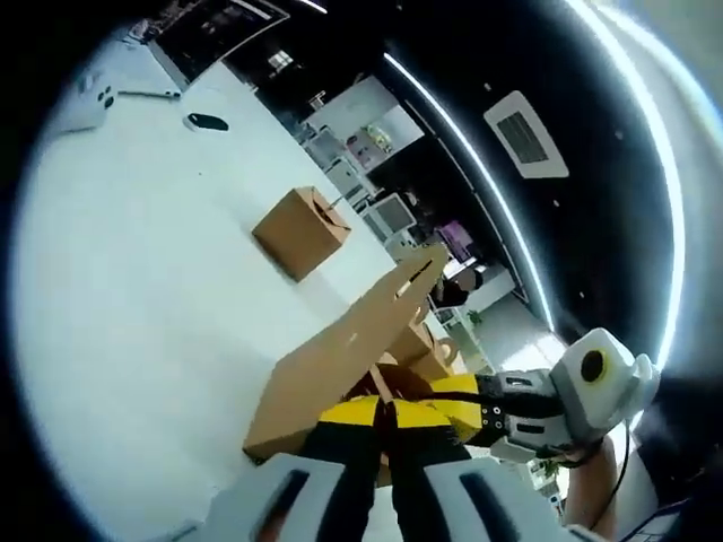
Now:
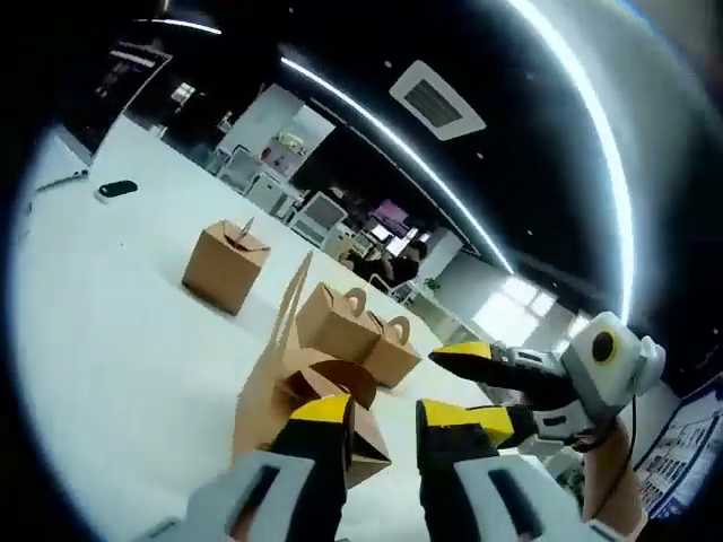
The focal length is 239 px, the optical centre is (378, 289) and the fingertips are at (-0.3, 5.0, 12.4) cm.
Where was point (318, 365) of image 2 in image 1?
[382, 365]
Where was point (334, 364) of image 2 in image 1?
[394, 368]
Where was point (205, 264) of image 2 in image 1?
[284, 223]
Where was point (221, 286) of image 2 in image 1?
[294, 249]
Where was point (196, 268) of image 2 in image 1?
[272, 223]
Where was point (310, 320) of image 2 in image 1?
[369, 313]
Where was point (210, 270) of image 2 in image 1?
[288, 230]
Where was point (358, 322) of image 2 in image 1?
[416, 331]
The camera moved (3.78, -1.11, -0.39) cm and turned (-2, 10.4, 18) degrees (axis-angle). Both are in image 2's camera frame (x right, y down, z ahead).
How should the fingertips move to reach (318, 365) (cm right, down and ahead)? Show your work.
Match in image 1: (382, 365)
Lens distortion: too large to triangulate
Depth: about 14.5 cm
Right of the camera: about -3.9 cm
Down from the camera: about 4.9 cm
From the fingertips = (right, down, depth) - fingertips = (-3.9, 4.9, 14.5) - (-0.3, 5.0, 12.4) = (-3.6, -0.1, 2.1) cm
Between the fingers? no
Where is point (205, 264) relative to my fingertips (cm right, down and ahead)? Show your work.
Match in image 1: (284, 223)
Lens distortion: too large to triangulate
Depth: about 24.1 cm
Right of the camera: about -21.8 cm
Down from the camera: about -3.1 cm
From the fingertips = (right, down, depth) - fingertips = (-21.8, -3.1, 24.1) - (-0.3, 5.0, 12.4) = (-21.5, -8.1, 11.7) cm
Between the fingers? no
